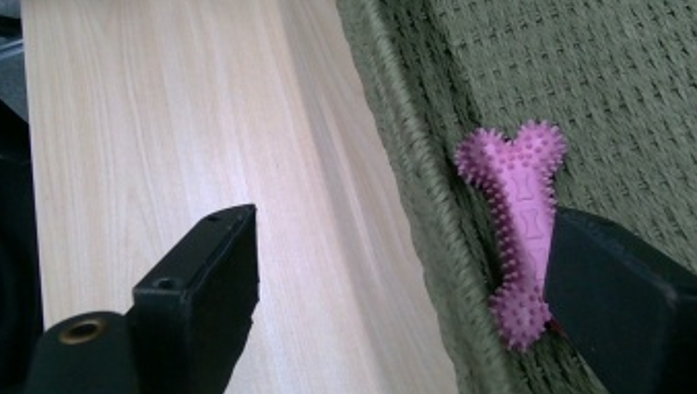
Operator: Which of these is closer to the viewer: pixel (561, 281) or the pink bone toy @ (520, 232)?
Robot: pixel (561, 281)
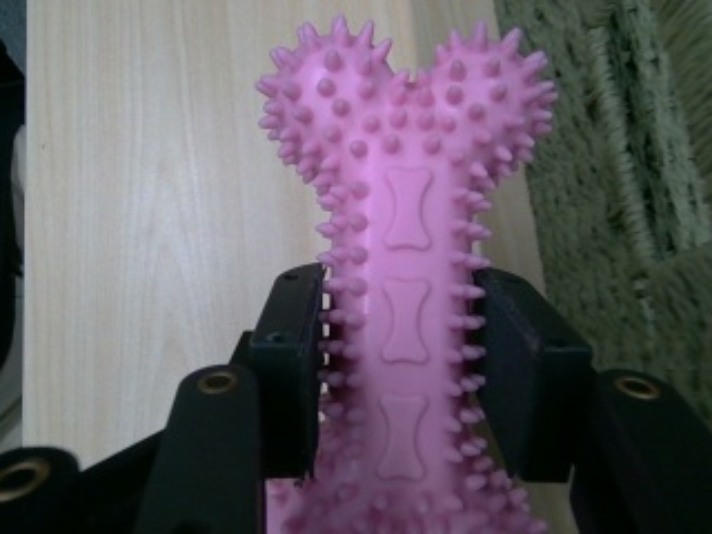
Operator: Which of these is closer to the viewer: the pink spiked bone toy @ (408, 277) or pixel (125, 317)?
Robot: the pink spiked bone toy @ (408, 277)
